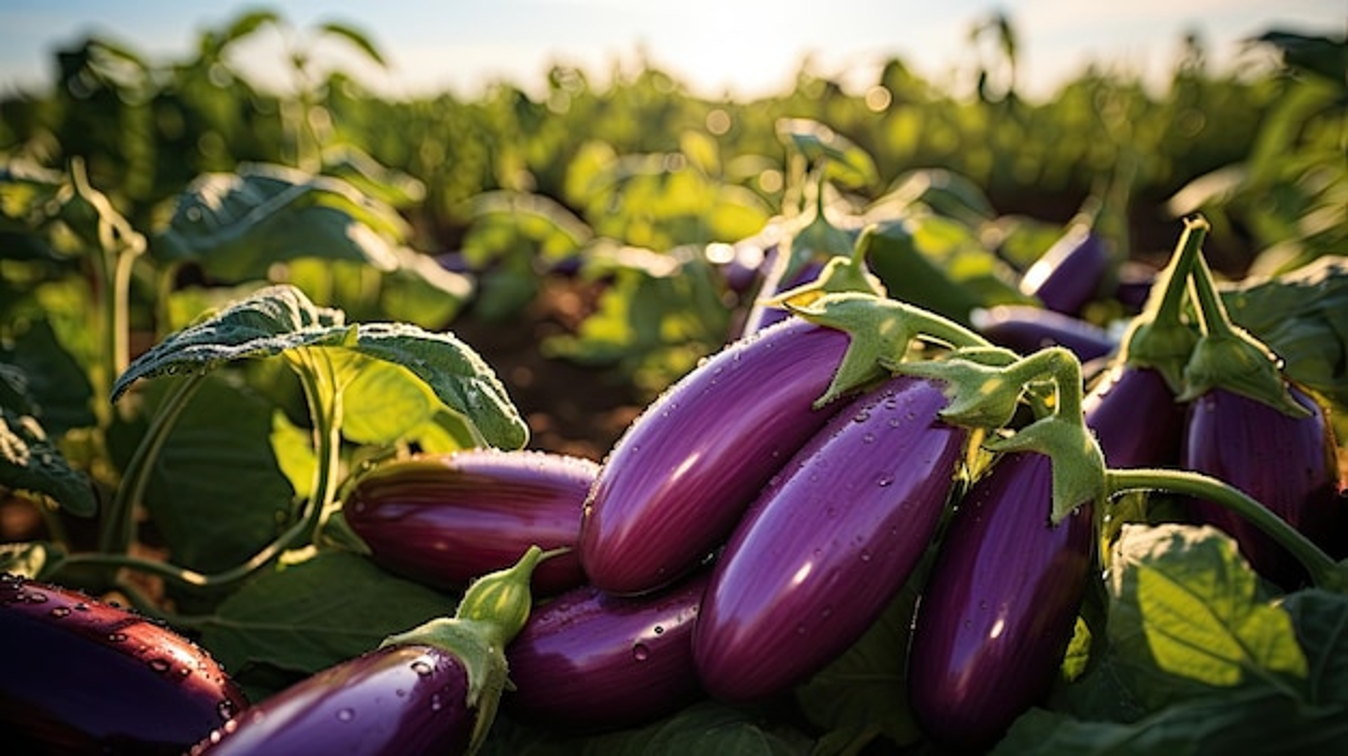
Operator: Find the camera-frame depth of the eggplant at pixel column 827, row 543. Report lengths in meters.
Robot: 0.691 meters
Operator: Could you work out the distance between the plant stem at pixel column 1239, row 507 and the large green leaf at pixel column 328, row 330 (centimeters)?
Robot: 37.7 centimeters
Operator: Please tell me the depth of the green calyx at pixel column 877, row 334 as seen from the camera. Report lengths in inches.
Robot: 28.8 inches
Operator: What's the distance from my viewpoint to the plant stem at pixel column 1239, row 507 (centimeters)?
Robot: 72.7 centimeters
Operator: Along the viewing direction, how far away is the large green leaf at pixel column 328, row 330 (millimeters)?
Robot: 775 millimeters
